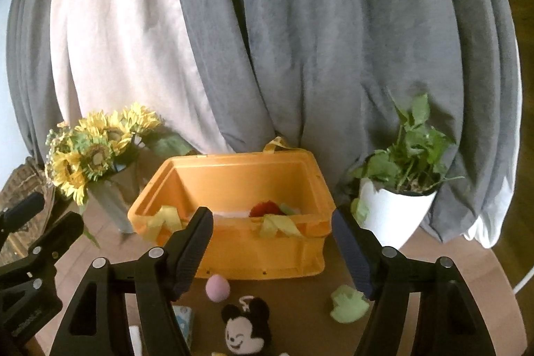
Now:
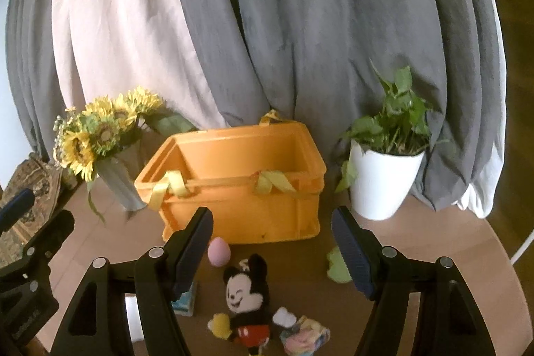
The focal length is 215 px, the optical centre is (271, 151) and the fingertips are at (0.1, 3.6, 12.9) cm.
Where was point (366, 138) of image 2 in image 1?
[381, 177]
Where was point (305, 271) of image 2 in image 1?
[308, 313]
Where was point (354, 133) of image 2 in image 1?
[369, 174]
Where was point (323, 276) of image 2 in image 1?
[326, 317]
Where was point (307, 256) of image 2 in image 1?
[310, 297]
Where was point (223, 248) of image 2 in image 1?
[222, 285]
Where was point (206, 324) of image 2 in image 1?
out of view
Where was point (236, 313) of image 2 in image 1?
[236, 354]
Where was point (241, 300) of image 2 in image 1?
[241, 343]
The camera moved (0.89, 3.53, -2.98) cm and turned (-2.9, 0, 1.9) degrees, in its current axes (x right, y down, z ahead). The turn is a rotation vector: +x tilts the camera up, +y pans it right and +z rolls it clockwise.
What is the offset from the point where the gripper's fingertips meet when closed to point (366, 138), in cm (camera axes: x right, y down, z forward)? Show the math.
Same point in image 1: (381, 177)
Lens distortion: too large to triangulate
Estimated depth ≈ 28.9 cm
Right of the camera ≈ 13.8 cm
Down from the camera ≈ -2.0 cm
Offset = (right, down, depth) - fingertips = (13.8, -2.0, 28.9) - (0.1, 3.6, 12.9) = (13.7, -5.6, 16.0) cm
If I closed now, would that point be between the fingertips? no
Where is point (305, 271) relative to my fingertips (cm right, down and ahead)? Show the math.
Same point in image 1: (308, 313)
Lens distortion: too large to triangulate
Estimated depth ≈ 29.4 cm
Right of the camera ≈ 5.2 cm
Down from the camera ≈ 18.6 cm
Offset = (right, down, depth) - fingertips = (5.2, 18.6, 29.4) - (0.1, 3.6, 12.9) = (5.1, 15.0, 16.5) cm
If I closed now, would that point be between the fingertips? no
